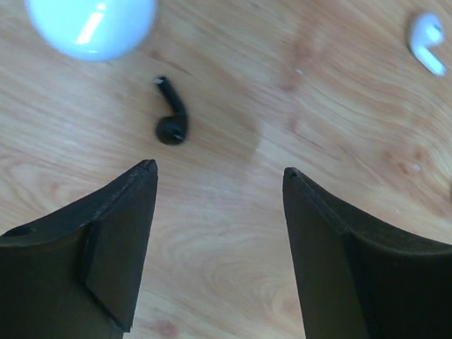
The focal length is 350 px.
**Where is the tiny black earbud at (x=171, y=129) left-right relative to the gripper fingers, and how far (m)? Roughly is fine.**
Left 0.02 metres

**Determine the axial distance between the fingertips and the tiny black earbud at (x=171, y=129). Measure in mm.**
About 21 millimetres

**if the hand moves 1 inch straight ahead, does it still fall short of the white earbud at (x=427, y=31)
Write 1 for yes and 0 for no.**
1

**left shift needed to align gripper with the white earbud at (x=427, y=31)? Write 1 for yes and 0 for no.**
0

